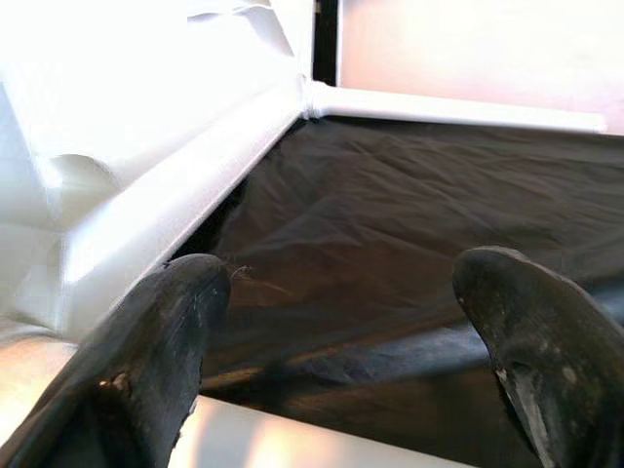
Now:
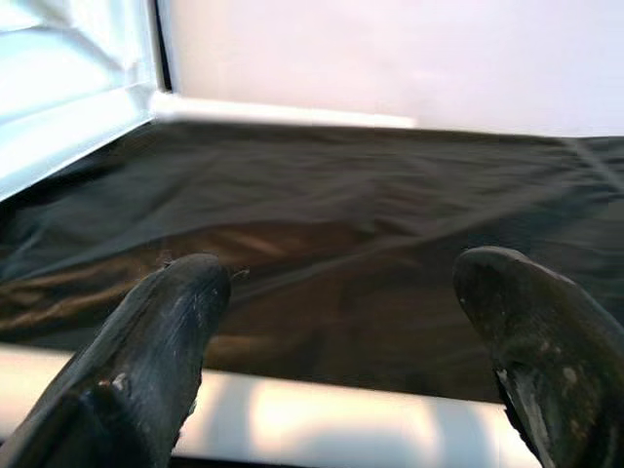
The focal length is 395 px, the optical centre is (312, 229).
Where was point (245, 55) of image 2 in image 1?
[412, 41]
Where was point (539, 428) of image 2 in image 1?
on the gripper
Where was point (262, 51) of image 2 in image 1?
[432, 37]
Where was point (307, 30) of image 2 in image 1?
[487, 16]
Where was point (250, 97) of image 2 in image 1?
[409, 86]
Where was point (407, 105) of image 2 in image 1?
[597, 104]
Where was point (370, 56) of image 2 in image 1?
[559, 45]
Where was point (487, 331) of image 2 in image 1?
on the gripper
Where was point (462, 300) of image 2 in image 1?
on the gripper
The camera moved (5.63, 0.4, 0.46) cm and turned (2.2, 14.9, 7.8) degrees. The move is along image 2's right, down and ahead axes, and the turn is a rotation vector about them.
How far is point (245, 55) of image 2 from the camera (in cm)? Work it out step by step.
In image 1: (412, 41)
Lens distortion: small
Corrected for the turn = (412, 41) rotated by (-2.2, -14.9, -7.8) degrees = (283, 59)
Shift in x = 283 − 245 = 38 px
Pixels from centre = 283 − 312 = -29 px
Depth = (focal length × move right − pixels from centre × move ahead) ÷ shift = (395 × 5.63 − (-29) × 0.46) ÷ 38 = (2223.85 − (-13.34)) ÷ 38 = 2237.19 ÷ 38 = 58.9 cm
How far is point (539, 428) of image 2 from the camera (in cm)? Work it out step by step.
In image 1: it moves with the camera, so can't triangulate
Depth by eye ≈ 6.9 cm
